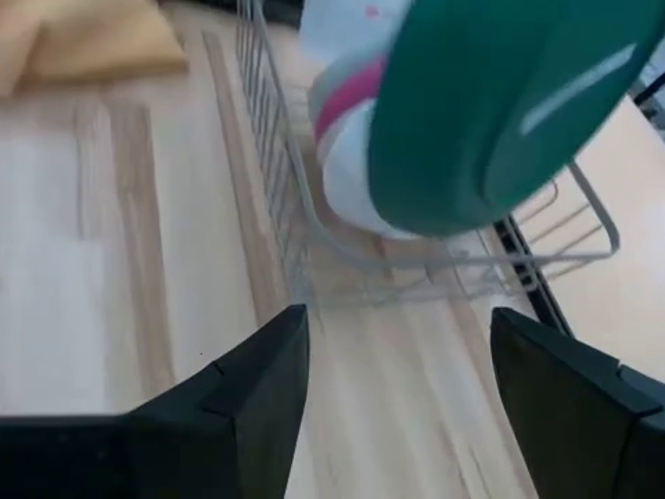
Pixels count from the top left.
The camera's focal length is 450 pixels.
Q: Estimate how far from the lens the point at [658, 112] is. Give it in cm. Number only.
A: 318.3
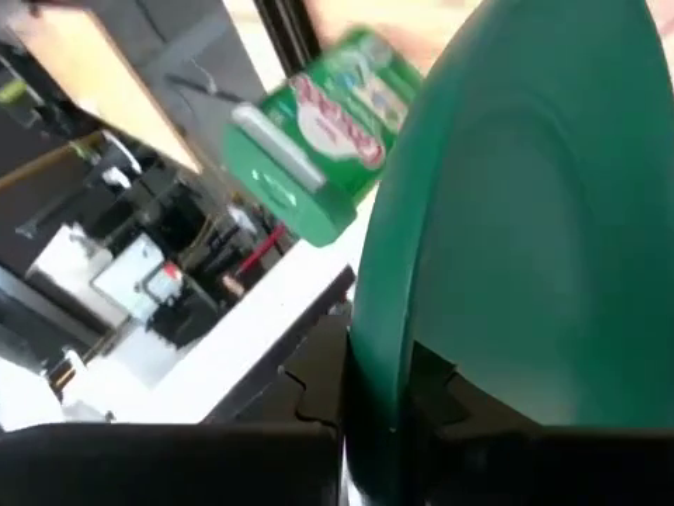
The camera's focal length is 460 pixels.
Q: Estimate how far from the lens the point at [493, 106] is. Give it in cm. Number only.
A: 13.5
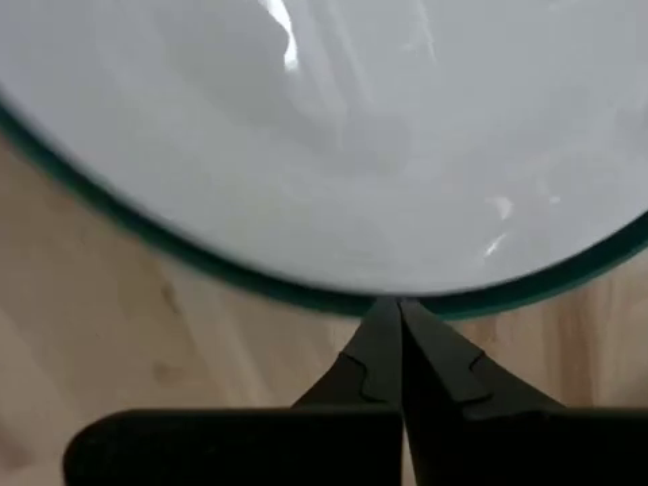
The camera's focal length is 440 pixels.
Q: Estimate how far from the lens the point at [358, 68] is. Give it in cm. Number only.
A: 13.2
